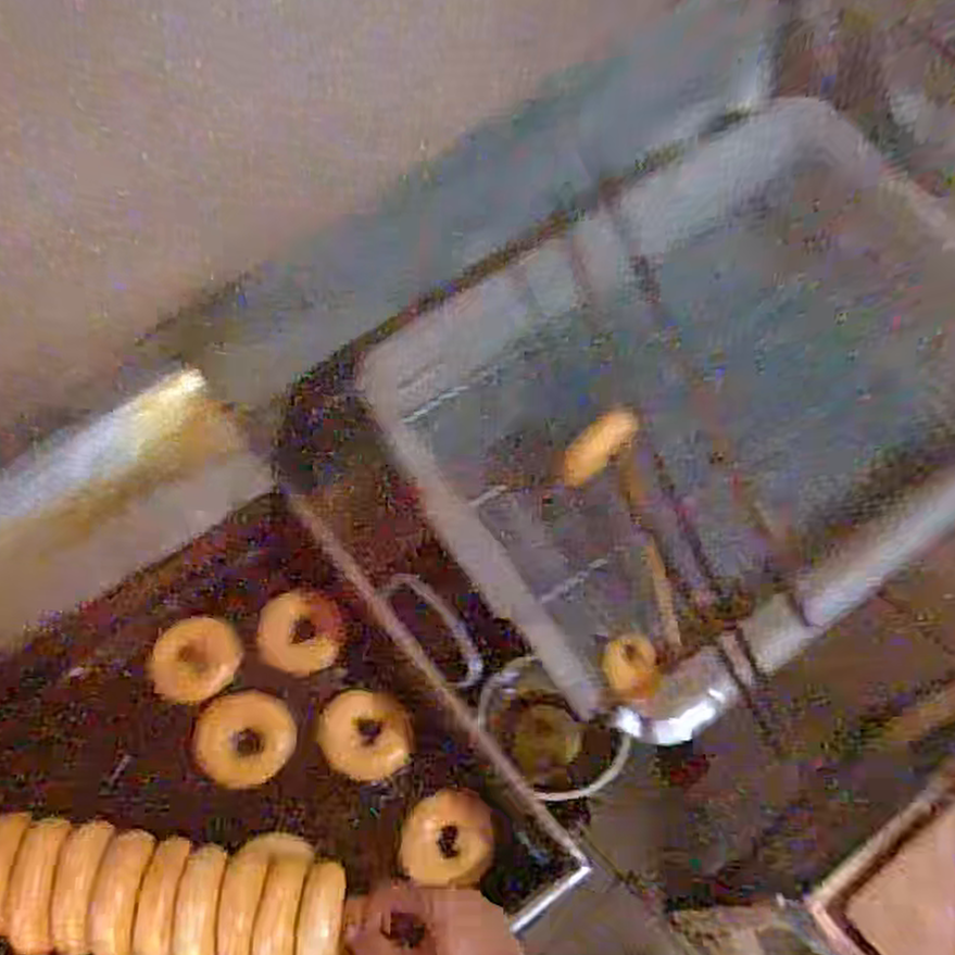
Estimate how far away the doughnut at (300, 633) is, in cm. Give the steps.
Edges: (300, 589), (300, 677)
Real span ≈ 9.2 cm
Apparent span = 677 − 589 = 88 px
Focal length ≈ 810 px
Depth = focal length × real span / apparent span = 810 × 9.2 / 88 = 84.7 cm
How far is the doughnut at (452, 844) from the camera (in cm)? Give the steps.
Edges: (399, 842), (495, 842)
Real span ≈ 9.2 cm
Apparent span = 495 − 399 = 96 px
Depth = focal length × real span / apparent span = 810 × 9.2 / 96 = 77.6 cm
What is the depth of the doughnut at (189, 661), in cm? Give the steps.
Edges: (146, 663), (241, 663)
Real span ≈ 9.7 cm
Apparent span = 241 − 146 = 95 px
Depth = focal length × real span / apparent span = 810 × 9.7 / 95 = 82.7 cm
